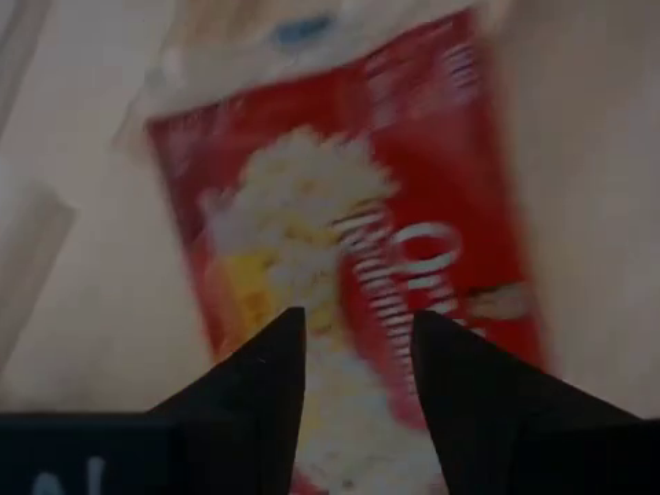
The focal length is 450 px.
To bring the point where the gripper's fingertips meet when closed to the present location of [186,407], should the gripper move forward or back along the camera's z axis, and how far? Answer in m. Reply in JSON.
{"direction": "back", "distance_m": 0.050}

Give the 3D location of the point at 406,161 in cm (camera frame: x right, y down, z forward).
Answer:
(1.9, -2.2, 11.2)

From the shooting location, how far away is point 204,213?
0.126 m

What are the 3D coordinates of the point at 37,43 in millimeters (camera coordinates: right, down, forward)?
(-99, -70, 149)

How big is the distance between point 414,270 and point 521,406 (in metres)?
0.058

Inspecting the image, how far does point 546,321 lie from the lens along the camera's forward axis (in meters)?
0.136

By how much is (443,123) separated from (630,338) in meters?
0.088

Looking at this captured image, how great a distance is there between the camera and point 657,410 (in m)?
0.135

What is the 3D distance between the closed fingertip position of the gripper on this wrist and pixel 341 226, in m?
0.027

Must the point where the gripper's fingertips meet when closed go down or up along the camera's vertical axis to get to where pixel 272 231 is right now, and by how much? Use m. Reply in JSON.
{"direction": "up", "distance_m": 0.024}

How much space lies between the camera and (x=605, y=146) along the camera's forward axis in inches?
5.03

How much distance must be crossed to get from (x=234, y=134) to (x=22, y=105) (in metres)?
0.090

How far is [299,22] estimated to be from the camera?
131 millimetres

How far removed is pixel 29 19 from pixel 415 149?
139mm

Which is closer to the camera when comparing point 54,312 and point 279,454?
point 279,454

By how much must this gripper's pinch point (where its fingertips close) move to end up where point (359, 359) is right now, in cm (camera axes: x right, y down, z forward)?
(0.0, 1.1, 1.4)

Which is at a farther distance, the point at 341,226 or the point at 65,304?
the point at 65,304

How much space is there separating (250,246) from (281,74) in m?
0.047

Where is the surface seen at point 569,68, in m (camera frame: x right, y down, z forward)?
(0.068, -0.051, 0.127)

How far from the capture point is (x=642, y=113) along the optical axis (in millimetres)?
125

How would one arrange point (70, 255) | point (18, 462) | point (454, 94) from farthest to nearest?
point (70, 255) > point (454, 94) > point (18, 462)

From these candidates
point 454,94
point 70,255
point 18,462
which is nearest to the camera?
point 18,462

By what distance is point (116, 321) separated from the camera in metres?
0.158

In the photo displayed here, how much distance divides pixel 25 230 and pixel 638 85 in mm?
204

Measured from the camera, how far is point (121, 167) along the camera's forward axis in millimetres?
150

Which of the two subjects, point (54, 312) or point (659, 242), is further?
point (54, 312)

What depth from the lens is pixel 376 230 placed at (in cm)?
11.6
